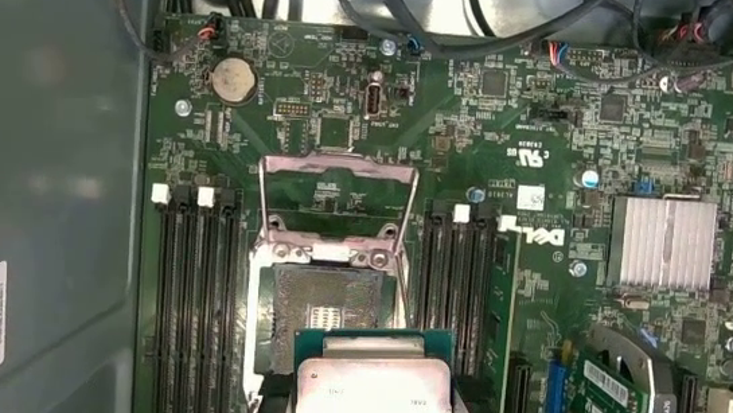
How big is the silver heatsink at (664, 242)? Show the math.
Actual span ≈ 4.7 cm
Edges: (611, 239), (713, 246)
Apparent span = √((713 − 611)² + (246 − 239)²) = 102 px
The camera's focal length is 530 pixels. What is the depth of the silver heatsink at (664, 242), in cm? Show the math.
Distance = focal length × actual span ÷ apparent span = 530 × 4.7 ÷ 102 = 24.4 cm
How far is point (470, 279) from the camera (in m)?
0.258
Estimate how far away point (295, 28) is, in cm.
25.3
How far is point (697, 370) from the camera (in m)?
0.264
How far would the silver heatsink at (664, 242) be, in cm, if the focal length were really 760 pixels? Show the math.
Distance = focal length × actual span ÷ apparent span = 760 × 4.7 ÷ 102 = 35.0 cm
